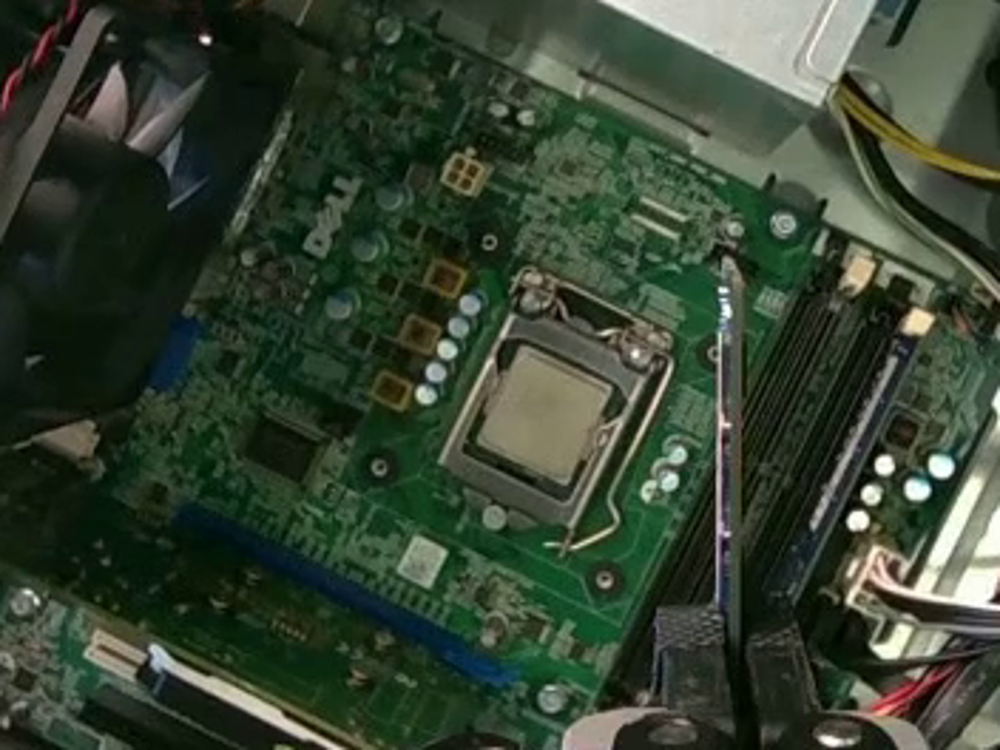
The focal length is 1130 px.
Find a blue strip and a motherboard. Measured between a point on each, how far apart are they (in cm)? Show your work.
Blue strip: at (197, 518), depth ≈ 32.9 cm
Motherboard: at (399, 501), depth ≈ 33.5 cm
Offset across the image ≈ 5.8 cm
Depth offset = 33.5 − 32.9 = 0.6 cm
Total distance = √(offset across the image² + depth offset²) = √(5.8² + 0.6²) = 5.8 cm
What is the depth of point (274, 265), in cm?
33.5
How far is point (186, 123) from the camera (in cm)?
25.9
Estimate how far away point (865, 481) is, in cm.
32.7
